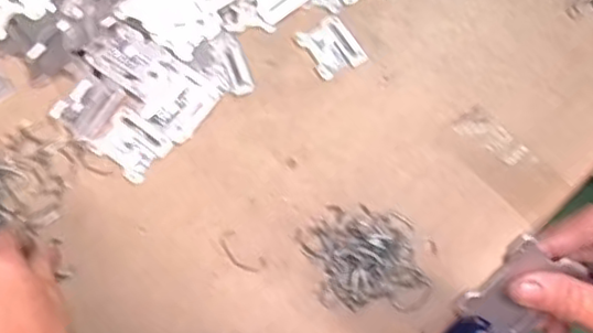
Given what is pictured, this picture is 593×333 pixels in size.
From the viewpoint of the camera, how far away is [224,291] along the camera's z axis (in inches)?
19.84

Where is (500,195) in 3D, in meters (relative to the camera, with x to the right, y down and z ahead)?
(0.153, 0.021, 0.543)

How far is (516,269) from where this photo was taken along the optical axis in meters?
0.326

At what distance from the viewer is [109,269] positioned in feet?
1.662

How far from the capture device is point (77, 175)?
0.538 meters

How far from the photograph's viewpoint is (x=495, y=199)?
0.541 m

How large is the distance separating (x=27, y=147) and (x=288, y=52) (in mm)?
219

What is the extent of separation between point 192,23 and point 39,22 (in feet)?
0.414

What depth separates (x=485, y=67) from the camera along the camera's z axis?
1.924 feet

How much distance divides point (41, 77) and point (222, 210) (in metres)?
0.186

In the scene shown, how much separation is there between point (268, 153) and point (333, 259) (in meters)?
0.096

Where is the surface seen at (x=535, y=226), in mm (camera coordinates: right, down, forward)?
(176, 43, 537)

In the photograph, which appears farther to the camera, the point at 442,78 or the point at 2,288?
the point at 442,78

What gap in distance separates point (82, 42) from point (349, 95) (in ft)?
0.722

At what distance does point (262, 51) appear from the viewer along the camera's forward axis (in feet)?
1.911

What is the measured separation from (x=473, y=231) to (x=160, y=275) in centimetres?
22.8

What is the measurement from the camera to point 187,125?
55.2 cm

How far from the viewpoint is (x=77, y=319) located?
1.613 ft

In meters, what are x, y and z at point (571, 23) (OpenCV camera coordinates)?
(0.237, -0.124, 0.613)

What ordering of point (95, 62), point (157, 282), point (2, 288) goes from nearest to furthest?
point (2, 288) → point (157, 282) → point (95, 62)

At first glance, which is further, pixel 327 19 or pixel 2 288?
pixel 327 19

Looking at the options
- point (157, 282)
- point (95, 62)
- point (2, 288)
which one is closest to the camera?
point (2, 288)

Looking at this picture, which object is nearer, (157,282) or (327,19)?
(157,282)
